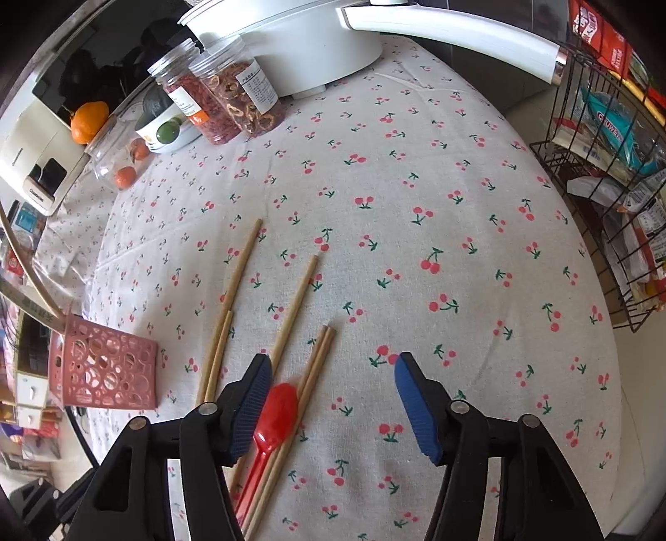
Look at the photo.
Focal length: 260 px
<question>Judging by depth only, is point x=480, y=204 nearer to the viewer than point x=184, y=273? Format: JSON</question>
<answer>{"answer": true}</answer>
<question>what is the distance from camera to point x=168, y=315 minus the distance to point x=401, y=270
(Unit: cm) Format: JSON</question>
<answer>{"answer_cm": 4.7}</answer>
<question>Need depth of point x=278, y=267 from the camera. (Unit: cm) Format: JSON</question>
<answer>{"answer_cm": 18.0}</answer>
<question>How far is point x=347, y=262 from where the picture was taken? (Unit: cm) Format: JSON</question>
<answer>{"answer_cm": 16.6}</answer>
